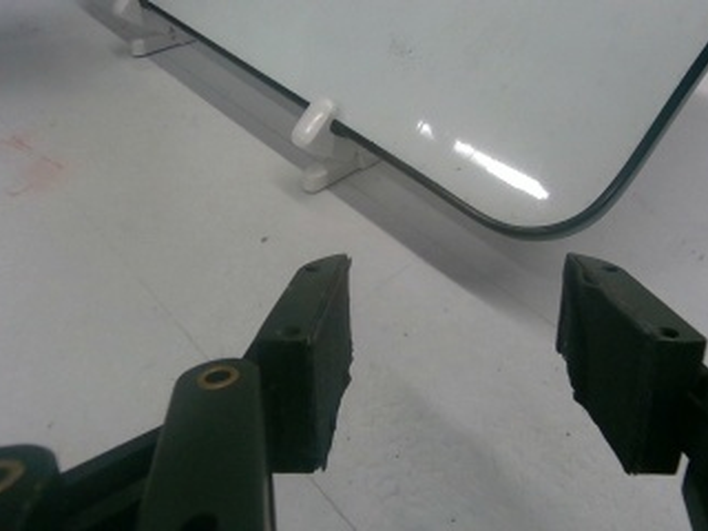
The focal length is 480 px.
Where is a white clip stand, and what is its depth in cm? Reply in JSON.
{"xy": [339, 155], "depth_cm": 20.6}
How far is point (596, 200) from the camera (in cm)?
14.8
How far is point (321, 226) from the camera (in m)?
0.199
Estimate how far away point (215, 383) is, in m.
0.067
